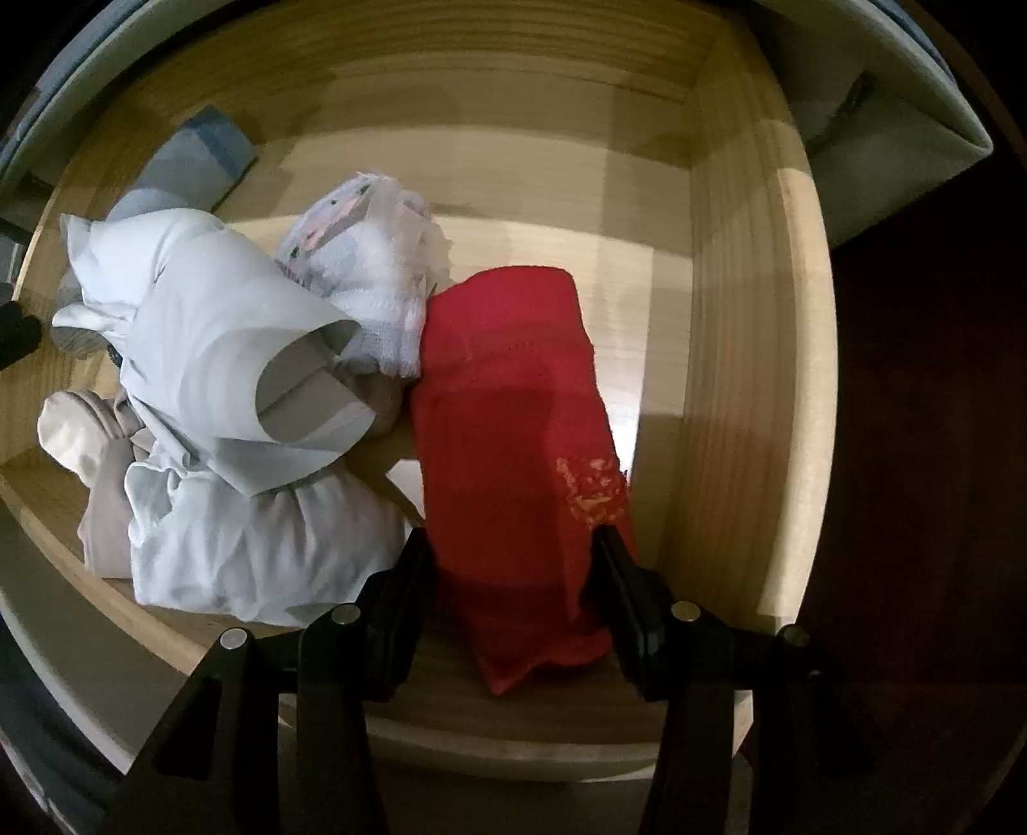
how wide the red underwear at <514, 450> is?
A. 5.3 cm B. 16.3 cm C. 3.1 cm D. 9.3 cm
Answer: A
